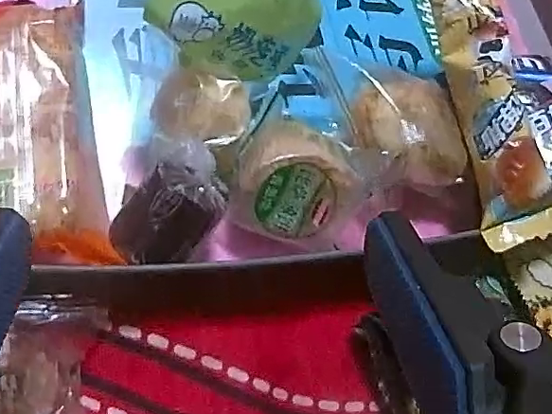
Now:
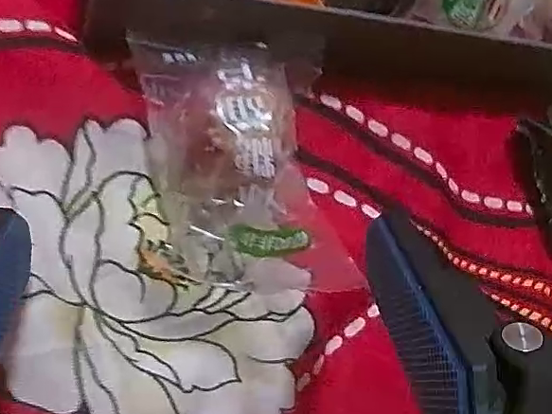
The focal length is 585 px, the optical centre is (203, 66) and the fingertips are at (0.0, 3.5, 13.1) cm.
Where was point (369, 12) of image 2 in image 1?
[145, 262]
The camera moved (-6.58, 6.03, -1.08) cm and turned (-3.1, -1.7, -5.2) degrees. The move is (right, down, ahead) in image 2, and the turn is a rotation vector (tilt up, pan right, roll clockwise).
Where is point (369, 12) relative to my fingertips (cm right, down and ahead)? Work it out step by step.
In image 1: (145, 262)
Lens distortion: small
With the camera's turn undone = (145, 262) rotated by (3.1, 1.7, 5.2) degrees = (147, 222)
Disparity in x = 147 - 369 = -222 px
Pixels from centre = 147 - 203 = -56 px
Depth = (focal length * move right - pixels from centre * move ahead) / disparity = (585 * (-6.58) - (-56) * (-1.08)) / (-222) = (-3849.3 - 60.48) / (-222) = -3909.78 / (-222) = 17.6 cm
Right of the camera: about 5.2 cm
Down from the camera: about -1.7 cm
Offset = (right, down, depth) - fingertips = (5.2, -1.7, 17.6) - (0.0, 3.5, 13.1) = (5.2, -5.2, 4.5) cm
Between the fingers? no
